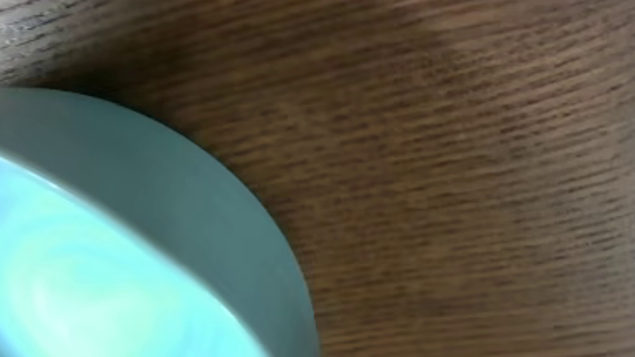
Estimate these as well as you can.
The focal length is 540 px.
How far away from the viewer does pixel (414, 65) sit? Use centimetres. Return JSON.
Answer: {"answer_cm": 9.6}
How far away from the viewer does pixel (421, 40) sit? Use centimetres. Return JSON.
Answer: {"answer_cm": 9.4}
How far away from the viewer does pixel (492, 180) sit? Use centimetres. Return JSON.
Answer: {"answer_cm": 10.2}
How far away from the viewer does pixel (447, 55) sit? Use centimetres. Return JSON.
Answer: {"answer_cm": 9.4}
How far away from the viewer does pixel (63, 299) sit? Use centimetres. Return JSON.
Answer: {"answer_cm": 12.2}
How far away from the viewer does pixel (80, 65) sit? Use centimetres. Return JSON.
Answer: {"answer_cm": 10.3}
